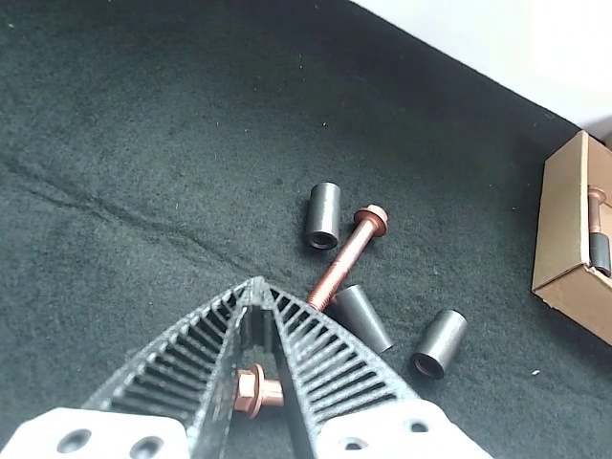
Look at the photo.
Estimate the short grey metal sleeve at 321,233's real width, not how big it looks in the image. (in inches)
0.6
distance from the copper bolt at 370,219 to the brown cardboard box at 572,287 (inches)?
5.3
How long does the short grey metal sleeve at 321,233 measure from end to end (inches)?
1.4
